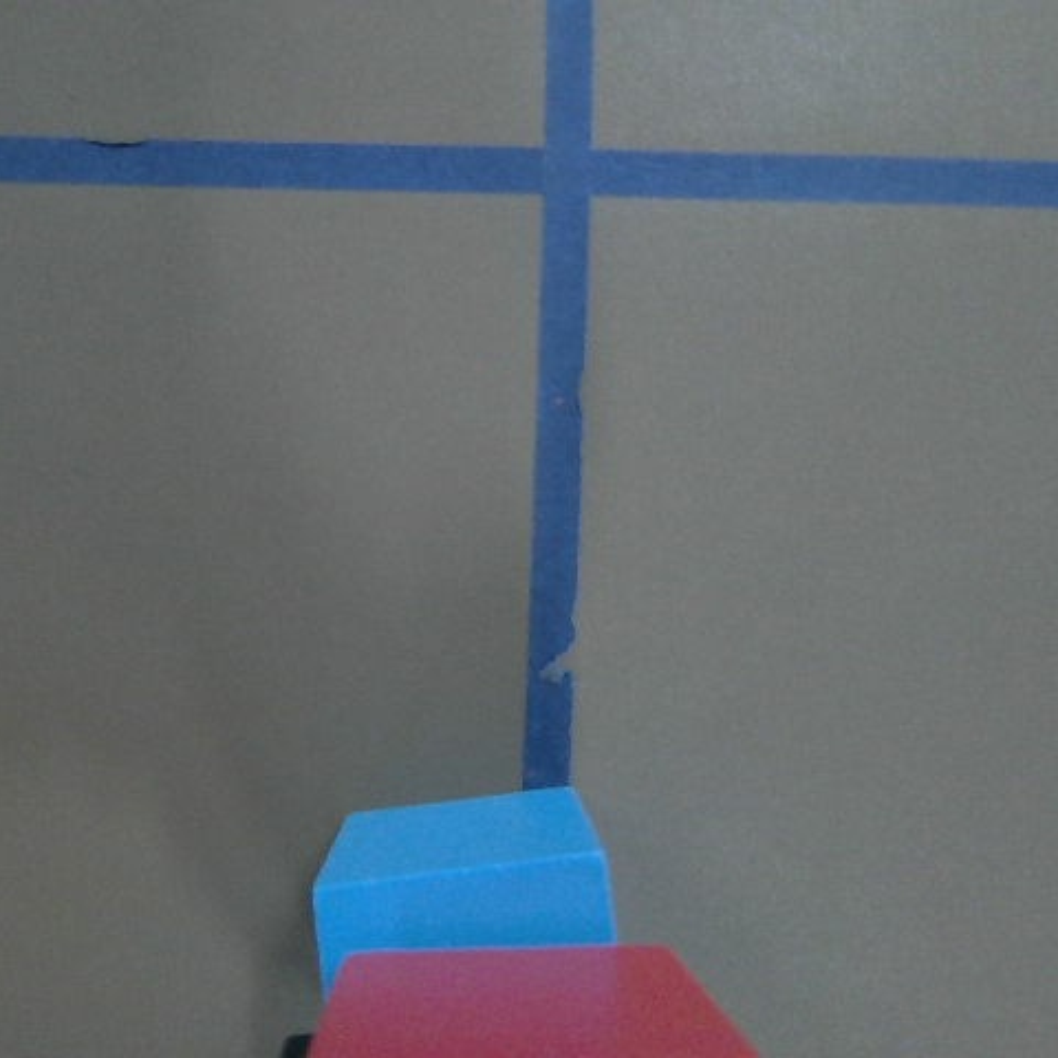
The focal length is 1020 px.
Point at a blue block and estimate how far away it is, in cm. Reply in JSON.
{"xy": [463, 889], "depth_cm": 16.5}
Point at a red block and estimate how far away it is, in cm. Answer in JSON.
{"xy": [532, 1003], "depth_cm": 13.6}
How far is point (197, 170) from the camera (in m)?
0.219
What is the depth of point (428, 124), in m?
0.218
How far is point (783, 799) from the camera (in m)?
0.216
